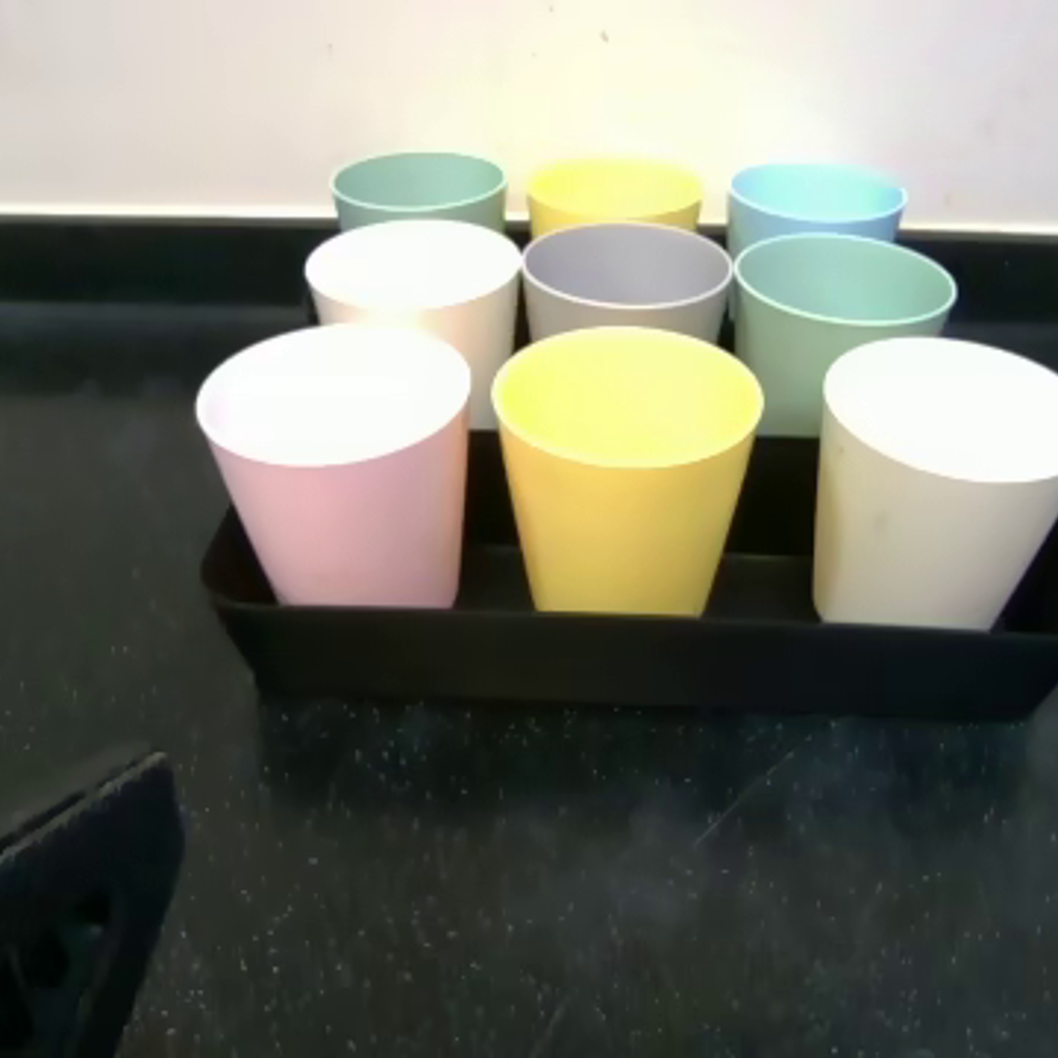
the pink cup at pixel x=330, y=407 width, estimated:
65 millimeters
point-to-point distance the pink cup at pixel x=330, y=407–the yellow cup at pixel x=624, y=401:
90 millimeters
